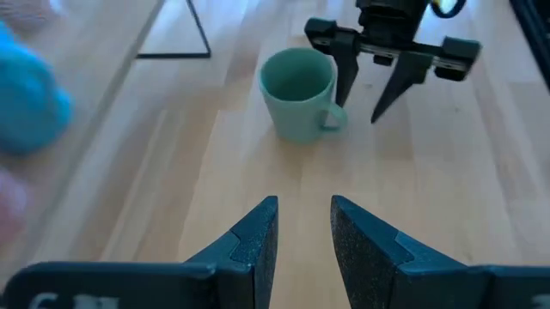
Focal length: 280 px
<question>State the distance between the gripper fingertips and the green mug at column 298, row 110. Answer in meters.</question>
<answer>0.217</answer>
